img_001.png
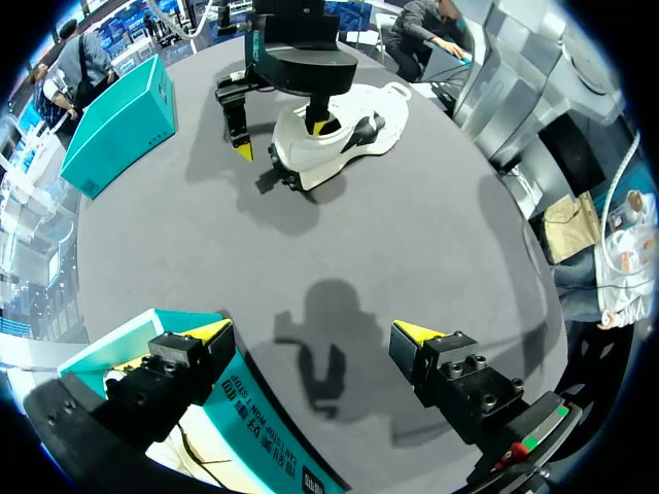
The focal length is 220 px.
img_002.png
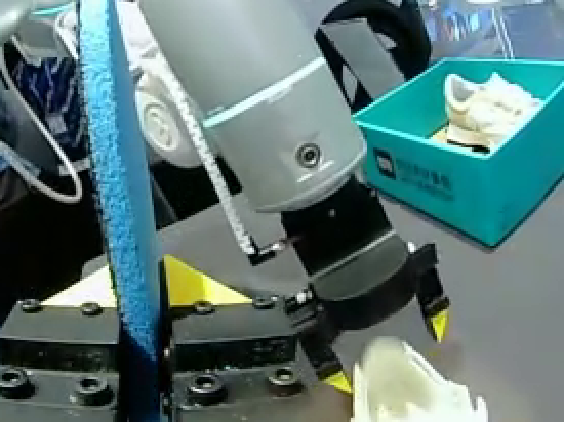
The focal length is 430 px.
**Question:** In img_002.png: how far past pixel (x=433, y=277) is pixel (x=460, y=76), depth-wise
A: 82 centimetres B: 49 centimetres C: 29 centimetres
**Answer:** B: 49 centimetres

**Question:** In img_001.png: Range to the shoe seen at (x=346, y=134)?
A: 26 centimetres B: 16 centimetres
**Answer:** A: 26 centimetres

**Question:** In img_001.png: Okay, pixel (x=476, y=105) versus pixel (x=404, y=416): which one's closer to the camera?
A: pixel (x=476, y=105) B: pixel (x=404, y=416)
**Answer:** B: pixel (x=404, y=416)

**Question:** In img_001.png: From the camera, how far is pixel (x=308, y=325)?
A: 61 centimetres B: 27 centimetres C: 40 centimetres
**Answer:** B: 27 centimetres

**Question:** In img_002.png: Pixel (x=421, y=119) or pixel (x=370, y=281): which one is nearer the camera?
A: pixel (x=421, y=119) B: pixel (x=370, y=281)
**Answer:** B: pixel (x=370, y=281)

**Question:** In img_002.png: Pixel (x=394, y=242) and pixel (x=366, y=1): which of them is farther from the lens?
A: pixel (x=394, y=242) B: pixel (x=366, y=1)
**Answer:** B: pixel (x=366, y=1)

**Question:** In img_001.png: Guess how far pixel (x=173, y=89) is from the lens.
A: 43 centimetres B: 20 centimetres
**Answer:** A: 43 centimetres

